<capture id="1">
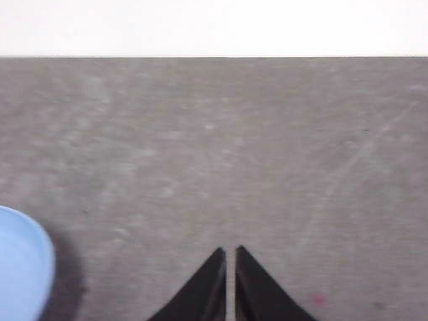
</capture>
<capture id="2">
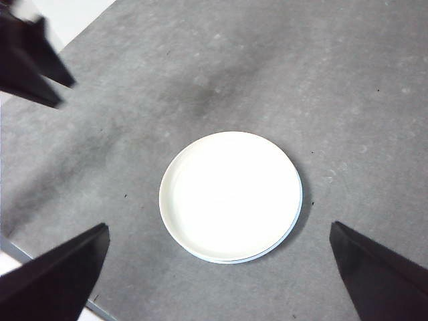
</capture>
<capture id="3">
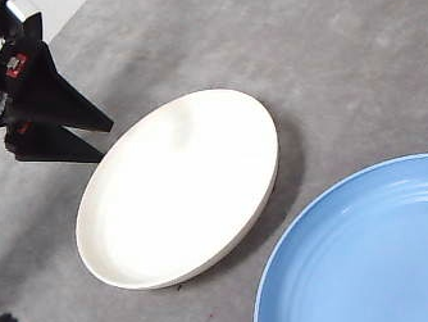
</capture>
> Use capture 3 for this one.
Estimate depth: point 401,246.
It's roughly 361 mm from the lens.
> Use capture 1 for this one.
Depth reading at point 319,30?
It's roughly 651 mm from the lens.
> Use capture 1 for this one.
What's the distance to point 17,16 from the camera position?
Its depth is about 680 mm.
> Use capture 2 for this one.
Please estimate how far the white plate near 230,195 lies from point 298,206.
About 101 mm, straight-line.
